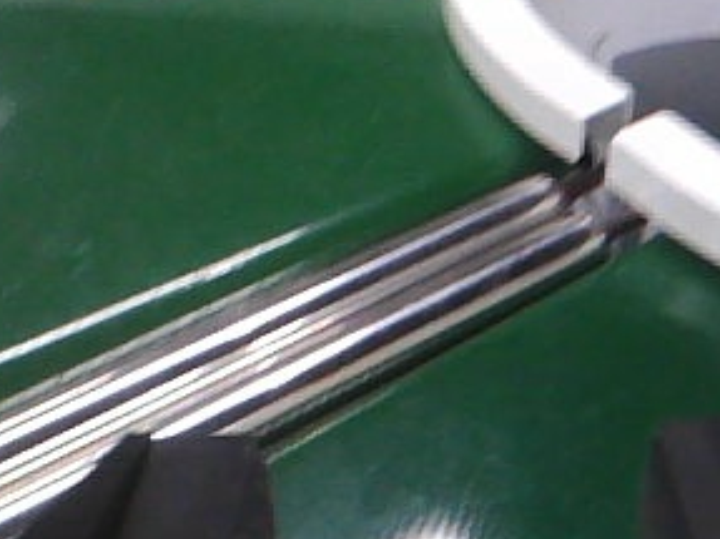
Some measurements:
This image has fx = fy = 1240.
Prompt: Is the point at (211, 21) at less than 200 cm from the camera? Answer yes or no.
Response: yes

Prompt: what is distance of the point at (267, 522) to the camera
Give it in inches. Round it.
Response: About 5 in from the camera.

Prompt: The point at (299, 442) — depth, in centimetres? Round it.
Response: 52 cm, roughly.

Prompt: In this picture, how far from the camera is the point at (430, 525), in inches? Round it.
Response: 19 in or so.

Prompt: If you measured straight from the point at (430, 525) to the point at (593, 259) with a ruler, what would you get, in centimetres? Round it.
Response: Roughly 18 cm in a straight line.

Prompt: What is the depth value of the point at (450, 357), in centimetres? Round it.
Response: It's 56 cm away.

